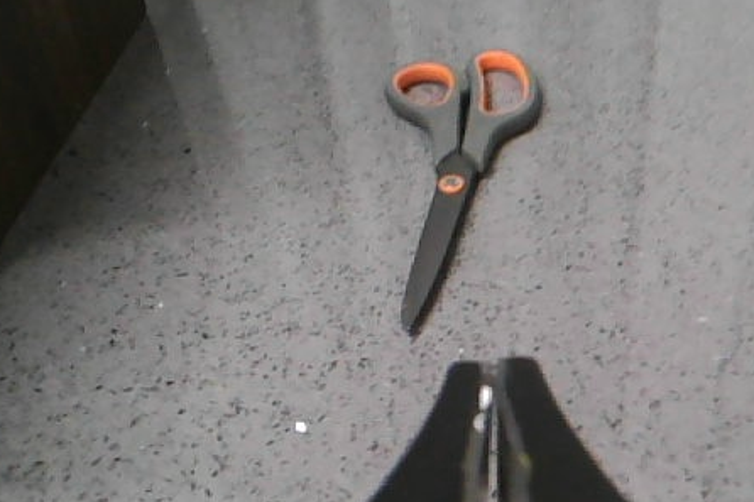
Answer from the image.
Input: I need the approach-axis distance from the fingertips to the scissors at 467,117. Tell me briefly.
Output: 29 centimetres ahead.
Input: Which way, and how far, should the hand shift sideways to be centered on the scissors at 467,117? Tell me briefly.
Output: Around 1 centimetre to the left.
